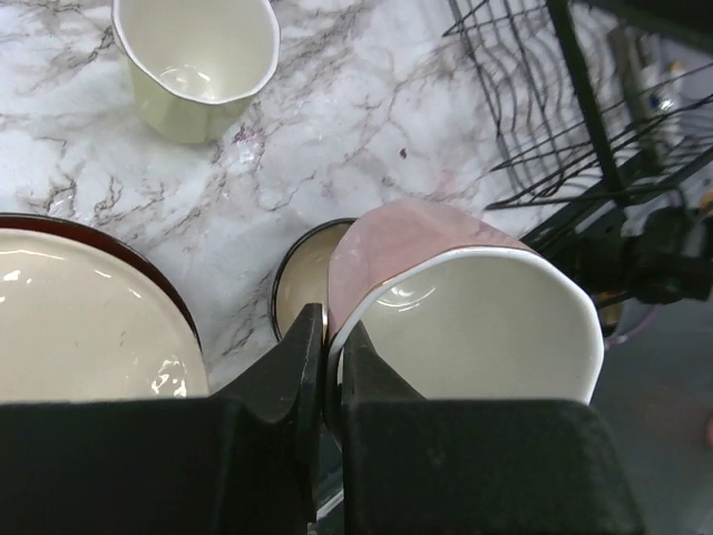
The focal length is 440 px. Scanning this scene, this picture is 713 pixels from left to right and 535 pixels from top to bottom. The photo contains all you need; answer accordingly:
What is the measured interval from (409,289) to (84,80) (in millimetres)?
269

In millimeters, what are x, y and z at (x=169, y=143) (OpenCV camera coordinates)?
(-140, -96, 320)

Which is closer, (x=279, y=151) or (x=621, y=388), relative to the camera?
(x=279, y=151)

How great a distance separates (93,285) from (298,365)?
0.21 meters

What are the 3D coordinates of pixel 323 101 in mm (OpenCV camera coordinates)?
(-31, -148, 376)

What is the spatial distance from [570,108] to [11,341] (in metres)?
0.58

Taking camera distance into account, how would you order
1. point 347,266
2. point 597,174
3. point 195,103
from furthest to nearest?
point 597,174
point 195,103
point 347,266

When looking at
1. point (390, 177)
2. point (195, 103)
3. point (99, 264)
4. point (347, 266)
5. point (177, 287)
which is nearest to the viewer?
point (347, 266)

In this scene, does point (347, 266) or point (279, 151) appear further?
point (279, 151)

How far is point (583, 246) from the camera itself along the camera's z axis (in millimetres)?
513

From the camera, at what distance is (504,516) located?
3.5 centimetres

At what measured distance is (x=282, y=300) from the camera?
0.30 metres

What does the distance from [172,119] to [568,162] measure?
445mm

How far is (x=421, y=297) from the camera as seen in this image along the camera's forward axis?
20.4cm

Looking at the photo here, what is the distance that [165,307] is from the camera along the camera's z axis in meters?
0.26

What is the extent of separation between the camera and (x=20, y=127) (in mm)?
279

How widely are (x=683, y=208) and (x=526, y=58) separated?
230mm

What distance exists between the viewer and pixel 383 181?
1.320ft

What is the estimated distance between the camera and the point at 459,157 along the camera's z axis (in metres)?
0.44

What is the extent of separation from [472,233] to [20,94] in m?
0.31

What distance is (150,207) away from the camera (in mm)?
314

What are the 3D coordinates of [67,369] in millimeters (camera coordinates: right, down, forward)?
(-166, 55, 245)

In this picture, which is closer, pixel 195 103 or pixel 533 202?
pixel 195 103
